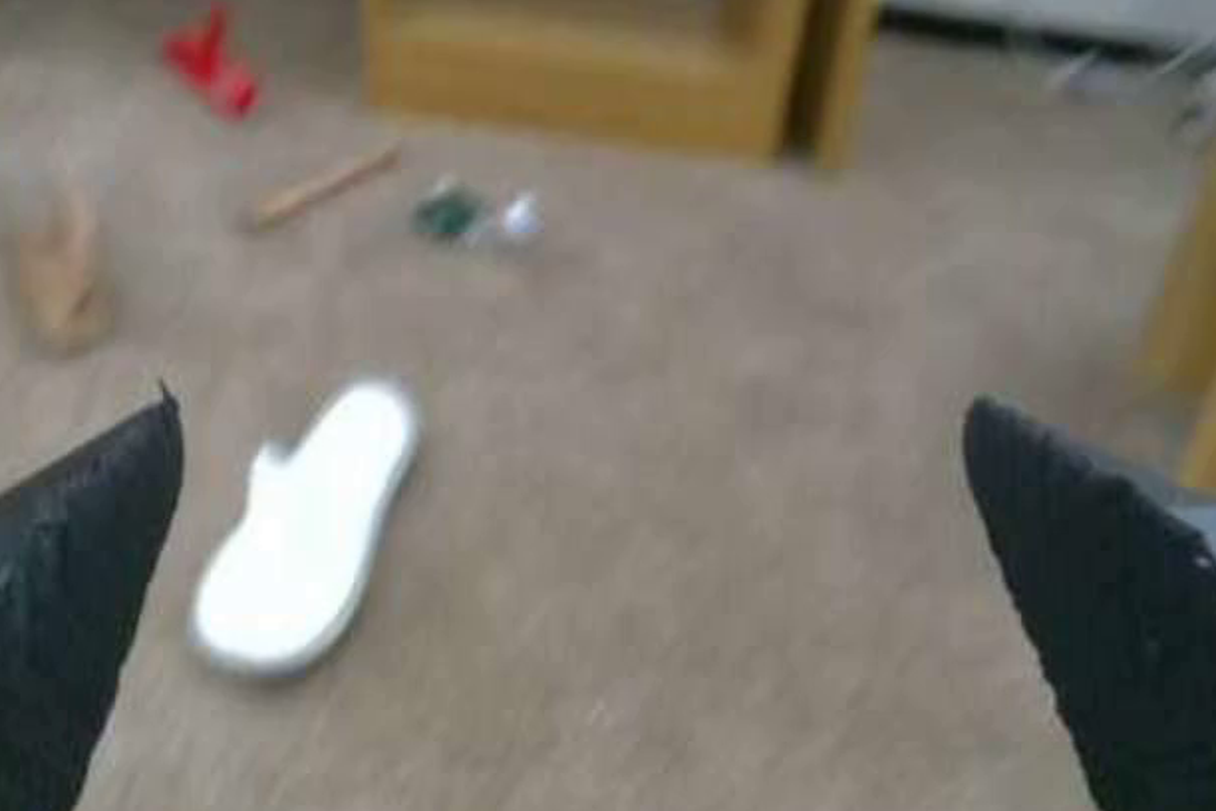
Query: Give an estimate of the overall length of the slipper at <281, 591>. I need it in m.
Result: 0.259
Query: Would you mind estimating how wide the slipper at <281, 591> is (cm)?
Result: 9.9
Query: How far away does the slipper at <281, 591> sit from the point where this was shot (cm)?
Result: 66.5
